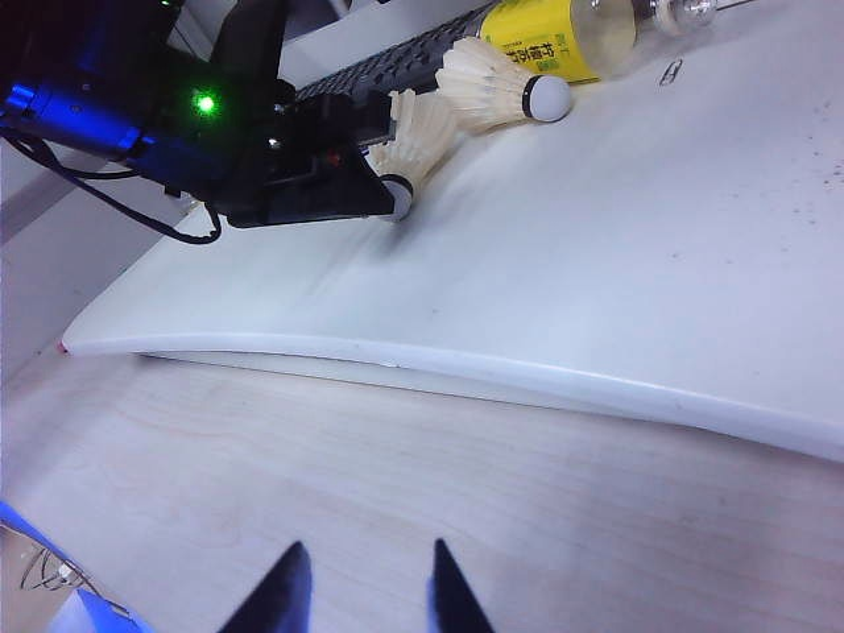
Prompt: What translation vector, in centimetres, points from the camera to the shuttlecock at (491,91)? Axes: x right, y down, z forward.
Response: 3.9, -14.2, 38.4

